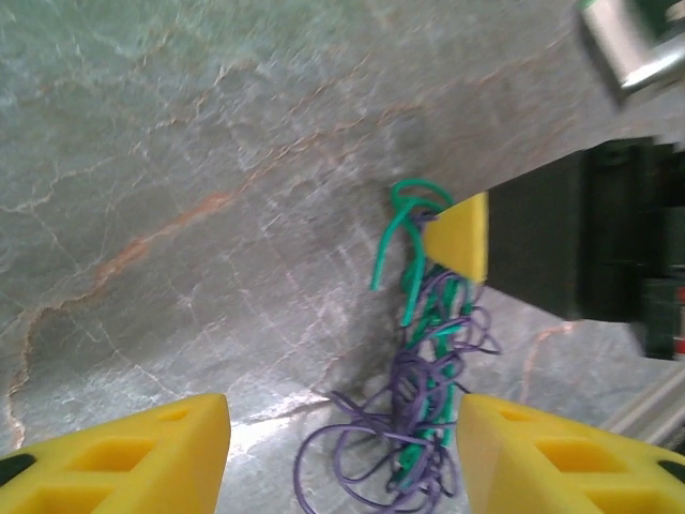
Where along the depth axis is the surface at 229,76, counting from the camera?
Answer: Somewhere near 16.0 centimetres.
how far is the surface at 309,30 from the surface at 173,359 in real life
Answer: Roughly 14.3 centimetres in a straight line.
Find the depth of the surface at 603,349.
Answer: I'd say 28.6 centimetres.
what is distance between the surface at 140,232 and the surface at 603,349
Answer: Best guess: 29.6 centimetres.
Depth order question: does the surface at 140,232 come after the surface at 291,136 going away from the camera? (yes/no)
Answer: No.
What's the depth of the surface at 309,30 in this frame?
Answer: 17.7 centimetres, roughly.
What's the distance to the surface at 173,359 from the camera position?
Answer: Maybe 14.9 centimetres.
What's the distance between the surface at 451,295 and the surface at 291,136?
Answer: 10.4 centimetres
